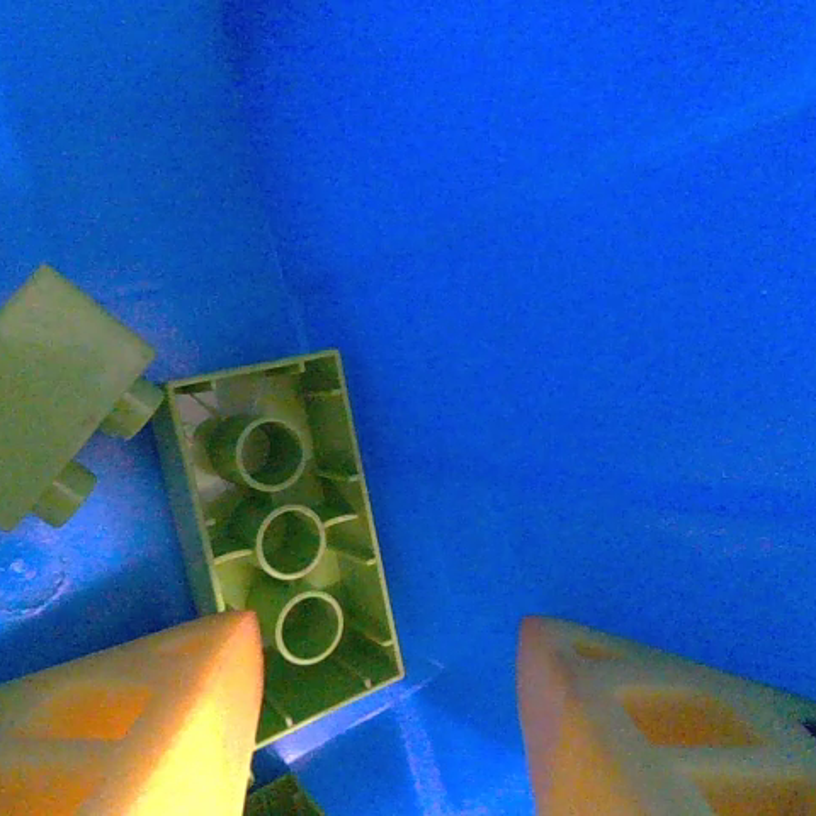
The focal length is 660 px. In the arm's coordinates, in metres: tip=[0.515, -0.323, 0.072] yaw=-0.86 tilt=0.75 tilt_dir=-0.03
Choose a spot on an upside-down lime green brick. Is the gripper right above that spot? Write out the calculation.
Upside-down lime green brick: at (283, 527)
Where the gripper would land: (303, 606)
Offset right in the image ≈ -0.002 m
Offset up in the image ≈ 0.014 m
Image right, in the arm's axes = (cos(yaw), sin(yaw)) = (cos(-0.86), sin(-0.86)) = (0.652, -0.758)
Image up, in the arm's axes = (-sin(yaw), cos(yaw)) = (0.758, 0.652)
Move = offset right × image right + offset up × image up = -0.002 × (0.652, -0.758) + 0.014 × (0.758, 0.652) = (0.009, 0.011) m
Target = tip + move = (0.515, -0.323) + (0.009, 0.011) = (0.524, -0.312) m
Distance to move = √(0.009² + 0.011²) = 0.014 m
Lined up (within 0.02 m)? 0.014 < 0.02, so yes
